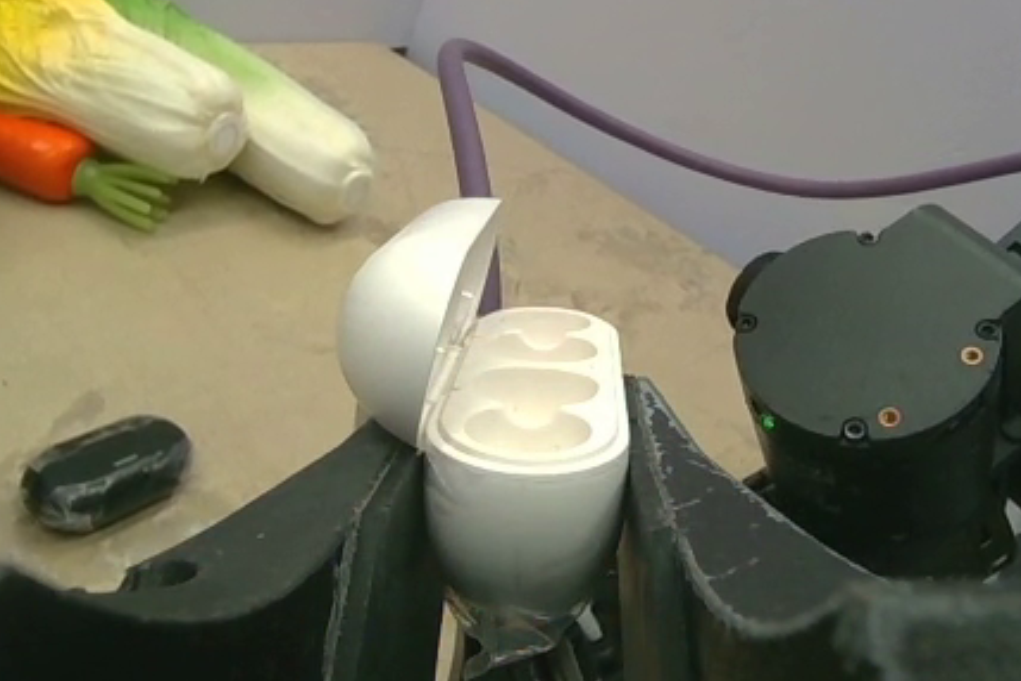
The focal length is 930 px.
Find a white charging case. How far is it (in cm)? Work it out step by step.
Position in the image: (510, 394)
Edge pixels: (414, 222), (594, 582)
Apparent span = √((594 − 414)² + (582 − 222)²) = 402 px
Actual span ≈ 5.0 cm
Depth = focal length × actual span ÷ apparent span = 930 × 5.0 ÷ 402 = 11.6 cm
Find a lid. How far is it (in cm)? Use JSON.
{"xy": [415, 298], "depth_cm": 11.0}
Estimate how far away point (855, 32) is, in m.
0.78
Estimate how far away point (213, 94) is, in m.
0.54
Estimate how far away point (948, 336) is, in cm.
19.2
